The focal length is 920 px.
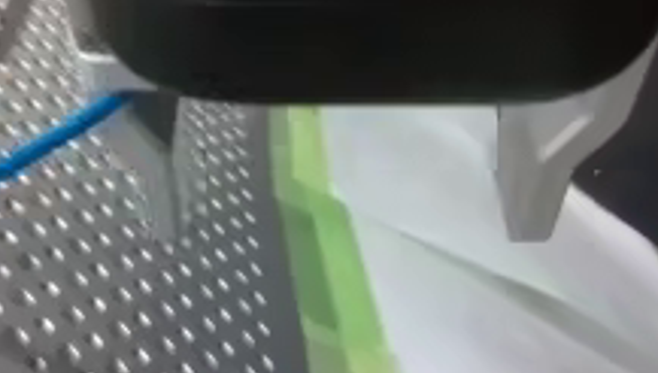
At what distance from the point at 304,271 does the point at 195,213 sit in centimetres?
6.5

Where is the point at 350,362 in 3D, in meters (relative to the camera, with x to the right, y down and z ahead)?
(0.010, 0.083, 0.439)

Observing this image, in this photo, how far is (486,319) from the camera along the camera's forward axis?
55.4 cm

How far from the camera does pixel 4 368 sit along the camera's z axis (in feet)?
1.05

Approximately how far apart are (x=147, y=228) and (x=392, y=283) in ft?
0.51

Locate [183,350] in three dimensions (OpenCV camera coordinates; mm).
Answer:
(-60, 68, 378)

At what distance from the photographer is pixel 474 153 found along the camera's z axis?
0.76 meters

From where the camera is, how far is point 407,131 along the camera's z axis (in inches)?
28.19

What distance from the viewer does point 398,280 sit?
52.4 centimetres

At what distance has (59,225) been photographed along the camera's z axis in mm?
395

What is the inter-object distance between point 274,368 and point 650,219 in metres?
0.55

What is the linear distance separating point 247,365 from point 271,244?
0.09 metres

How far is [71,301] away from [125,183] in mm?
94

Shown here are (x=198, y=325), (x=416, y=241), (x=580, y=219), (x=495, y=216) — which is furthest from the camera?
(x=580, y=219)

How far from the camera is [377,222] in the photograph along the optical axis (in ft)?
1.85

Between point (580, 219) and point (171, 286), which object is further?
point (580, 219)

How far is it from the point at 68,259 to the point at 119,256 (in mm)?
27

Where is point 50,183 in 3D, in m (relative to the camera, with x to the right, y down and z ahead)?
(-0.126, -0.001, 0.410)

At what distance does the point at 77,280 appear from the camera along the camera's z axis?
0.38 meters

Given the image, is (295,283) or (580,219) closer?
(295,283)

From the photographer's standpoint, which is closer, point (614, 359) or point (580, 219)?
point (614, 359)

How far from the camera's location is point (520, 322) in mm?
580

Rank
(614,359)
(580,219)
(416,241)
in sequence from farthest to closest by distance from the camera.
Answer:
(580,219), (614,359), (416,241)
